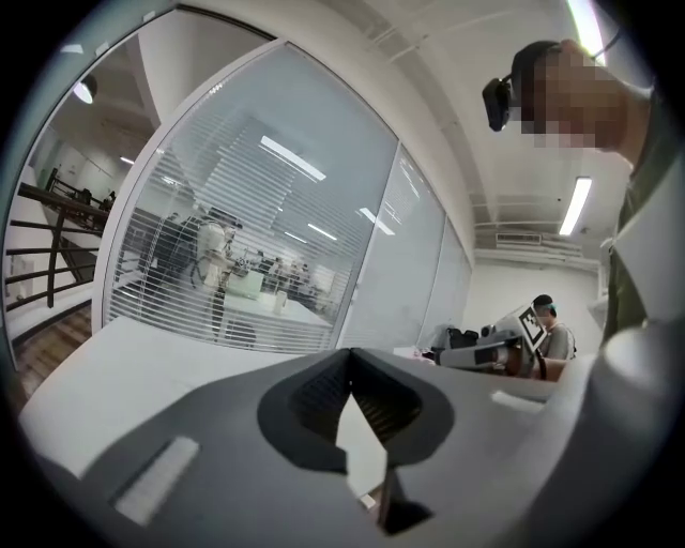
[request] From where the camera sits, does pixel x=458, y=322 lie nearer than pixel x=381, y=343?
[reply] No
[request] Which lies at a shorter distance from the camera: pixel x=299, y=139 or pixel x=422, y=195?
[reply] Pixel x=299, y=139
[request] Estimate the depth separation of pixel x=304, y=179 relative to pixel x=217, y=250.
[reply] 16.3cm
